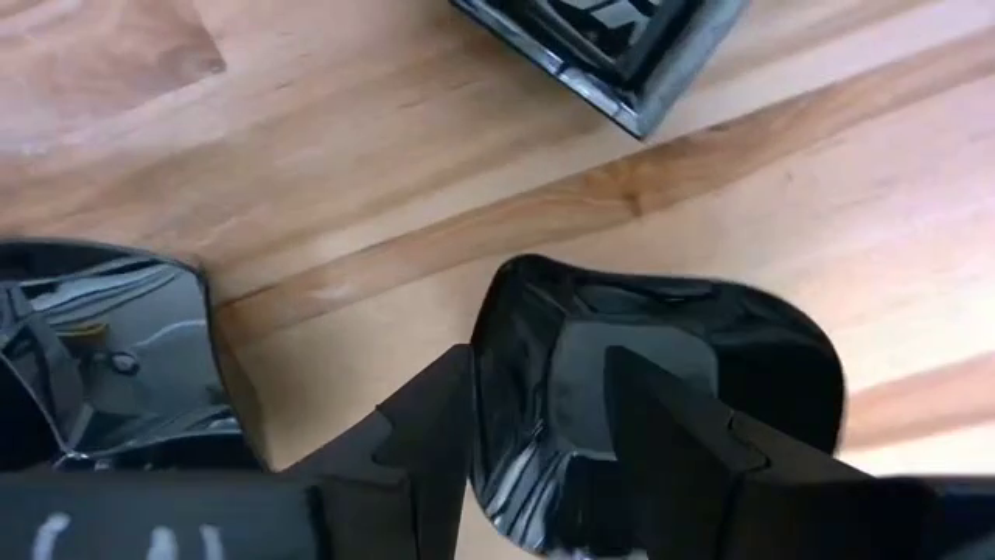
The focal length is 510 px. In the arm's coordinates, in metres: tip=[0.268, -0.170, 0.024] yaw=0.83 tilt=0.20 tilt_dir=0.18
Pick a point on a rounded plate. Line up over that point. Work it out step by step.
Rounded plate: at (731, 350)
Going straight down, the gripper lands at: (547, 372)
Gap right in the picture: about 0.037 m
Gap up in the picture: about 0.007 m
Picture right, in the arm's axes = (cos(yaw), sin(yaw)) = (cos(0.83), sin(0.83)) = (0.675, 0.738)
Picture up, in the arm's axes = (-sin(yaw), cos(yaw)) = (-0.738, 0.675)
Move = gap right * picture right + gap up * picture up = 0.037 * (0.675, 0.738) + 0.007 * (-0.738, 0.675) = (0.020, 0.032) m
Goal = tip + move = (0.268, -0.170) + (0.020, 0.032) = (0.288, -0.138) m
Distance to move = sqrt(0.020^2 + 0.032^2) = 0.038 m
Lined up before the move (within 0.02 m)? 0.038 >= 0.02, so no
